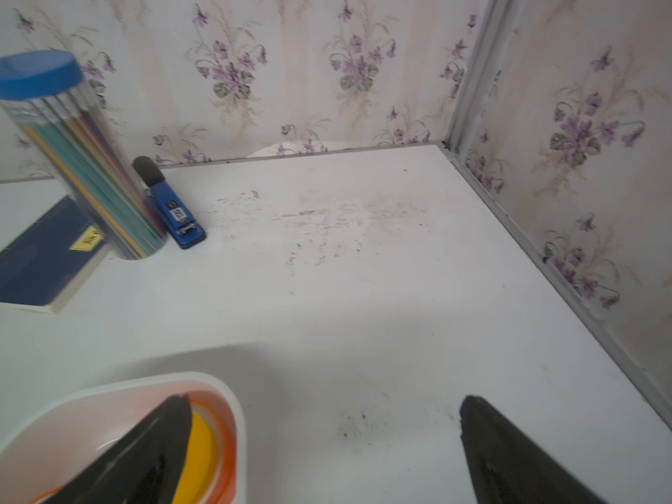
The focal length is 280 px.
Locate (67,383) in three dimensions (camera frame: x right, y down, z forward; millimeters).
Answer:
(-256, 117, 254)

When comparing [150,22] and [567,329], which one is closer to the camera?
[567,329]

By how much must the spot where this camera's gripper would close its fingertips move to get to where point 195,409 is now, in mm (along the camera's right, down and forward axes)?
(-96, 55, 102)

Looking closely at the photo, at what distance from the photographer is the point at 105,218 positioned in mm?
302

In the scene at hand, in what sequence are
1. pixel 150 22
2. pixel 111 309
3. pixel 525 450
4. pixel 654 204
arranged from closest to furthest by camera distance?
pixel 525 450, pixel 111 309, pixel 654 204, pixel 150 22

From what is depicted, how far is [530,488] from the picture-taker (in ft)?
0.223

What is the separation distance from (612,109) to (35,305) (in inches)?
27.36

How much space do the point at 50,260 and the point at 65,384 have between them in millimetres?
167

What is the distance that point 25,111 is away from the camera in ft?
0.713

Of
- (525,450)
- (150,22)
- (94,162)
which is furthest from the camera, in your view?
(150,22)

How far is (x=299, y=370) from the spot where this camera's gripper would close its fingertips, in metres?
0.193

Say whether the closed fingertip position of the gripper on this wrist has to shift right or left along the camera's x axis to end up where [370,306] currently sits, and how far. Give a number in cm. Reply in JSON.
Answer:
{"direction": "right", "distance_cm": 4.4}

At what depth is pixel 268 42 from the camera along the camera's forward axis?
444mm

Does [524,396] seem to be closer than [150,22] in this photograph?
Yes

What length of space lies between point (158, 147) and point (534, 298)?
62.6cm

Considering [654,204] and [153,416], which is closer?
[153,416]

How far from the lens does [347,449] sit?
238 millimetres

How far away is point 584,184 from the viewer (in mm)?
397

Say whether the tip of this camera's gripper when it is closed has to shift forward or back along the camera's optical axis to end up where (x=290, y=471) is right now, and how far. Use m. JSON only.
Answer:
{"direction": "forward", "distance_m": 0.130}

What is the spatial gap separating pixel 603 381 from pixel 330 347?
0.265 m

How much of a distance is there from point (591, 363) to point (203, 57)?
62.6 cm

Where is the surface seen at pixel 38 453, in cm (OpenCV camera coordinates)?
(-21.6, 13.6, 19.2)

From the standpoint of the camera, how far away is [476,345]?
0.305 m

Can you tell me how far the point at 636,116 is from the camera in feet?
1.103

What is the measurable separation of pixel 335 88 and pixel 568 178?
15.17 inches

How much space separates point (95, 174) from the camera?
0.270 meters

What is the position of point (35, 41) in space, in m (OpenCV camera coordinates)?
(-0.429, -0.279, 0.375)
